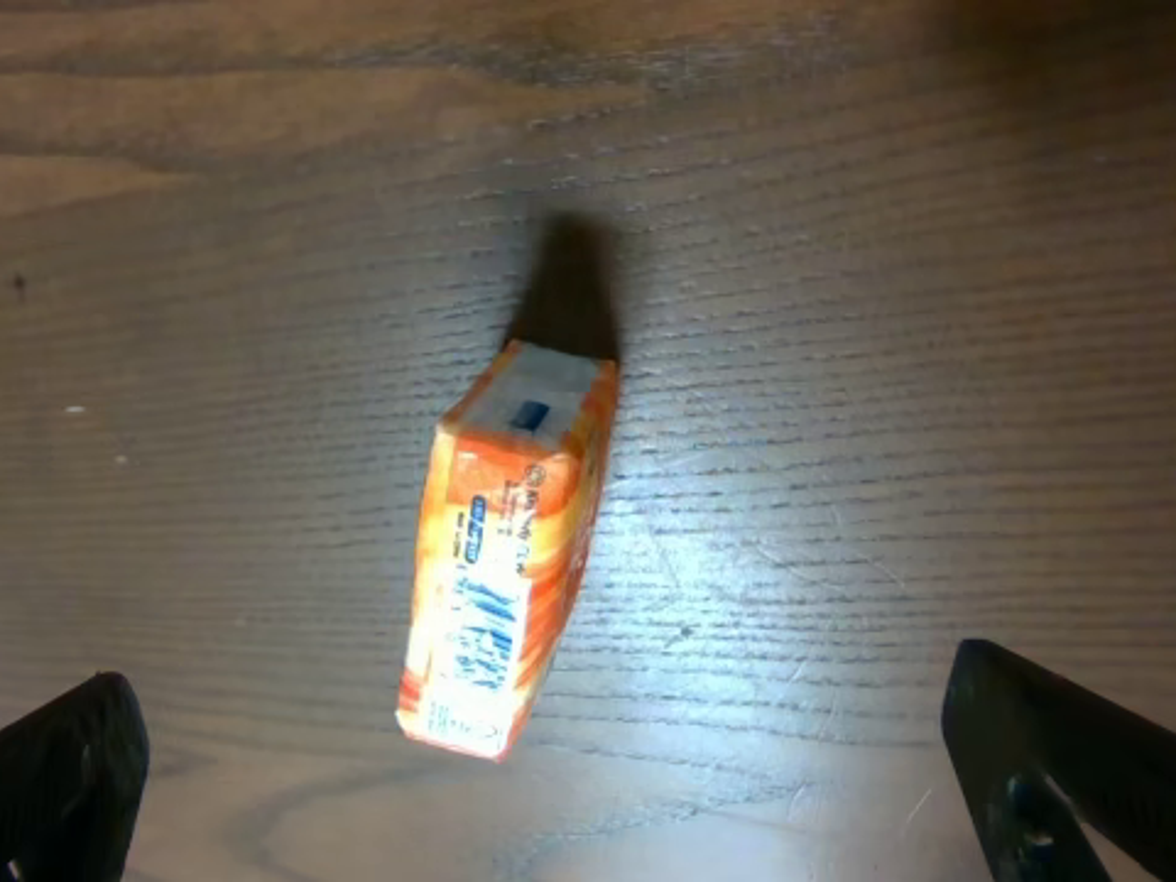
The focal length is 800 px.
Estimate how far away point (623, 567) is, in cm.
20.0
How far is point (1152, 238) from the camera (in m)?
0.146
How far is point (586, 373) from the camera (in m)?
0.167
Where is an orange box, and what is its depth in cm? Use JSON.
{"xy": [513, 491], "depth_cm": 13.6}
